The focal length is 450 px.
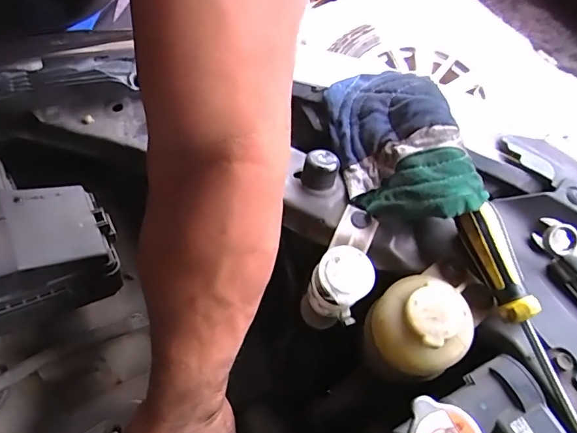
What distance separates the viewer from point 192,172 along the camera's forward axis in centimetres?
25.7

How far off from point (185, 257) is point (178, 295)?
0.107ft

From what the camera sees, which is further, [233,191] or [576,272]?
[576,272]

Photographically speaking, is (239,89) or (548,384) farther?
(548,384)

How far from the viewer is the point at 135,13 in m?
0.23

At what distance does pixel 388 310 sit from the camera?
1.118 feet

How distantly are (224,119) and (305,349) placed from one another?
33.8cm

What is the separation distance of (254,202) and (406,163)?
161 mm

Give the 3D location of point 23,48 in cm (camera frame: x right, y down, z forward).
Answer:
(-22.1, -14.1, 37.6)

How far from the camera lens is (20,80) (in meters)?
0.38

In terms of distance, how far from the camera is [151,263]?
0.32 meters

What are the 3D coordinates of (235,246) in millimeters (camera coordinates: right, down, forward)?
(-32, 19, 275)

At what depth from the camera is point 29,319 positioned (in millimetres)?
457

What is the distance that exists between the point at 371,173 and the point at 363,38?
52.10 inches

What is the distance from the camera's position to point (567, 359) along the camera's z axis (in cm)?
33.4

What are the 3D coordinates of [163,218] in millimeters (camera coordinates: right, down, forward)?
(-82, 1, 292)

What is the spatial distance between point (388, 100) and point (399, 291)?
0.564ft

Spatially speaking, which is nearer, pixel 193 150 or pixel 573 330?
pixel 193 150

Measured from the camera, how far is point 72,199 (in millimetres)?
373

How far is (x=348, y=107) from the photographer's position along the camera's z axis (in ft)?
1.34

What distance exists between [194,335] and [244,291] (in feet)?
0.16

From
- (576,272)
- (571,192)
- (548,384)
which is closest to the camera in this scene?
(548,384)

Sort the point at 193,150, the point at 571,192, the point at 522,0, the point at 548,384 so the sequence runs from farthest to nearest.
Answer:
the point at 522,0, the point at 571,192, the point at 548,384, the point at 193,150
